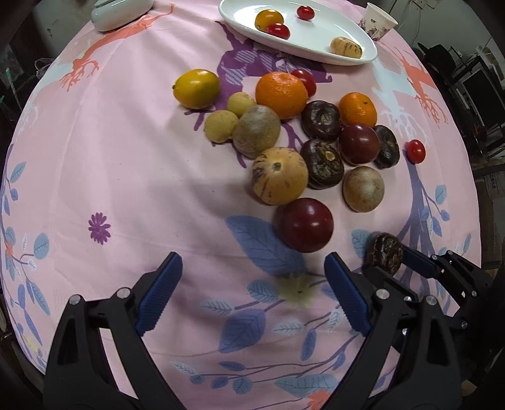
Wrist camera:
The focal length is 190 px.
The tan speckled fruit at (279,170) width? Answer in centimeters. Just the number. 3.9
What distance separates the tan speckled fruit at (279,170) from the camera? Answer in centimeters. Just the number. 12.7
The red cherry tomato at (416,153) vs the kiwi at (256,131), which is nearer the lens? kiwi
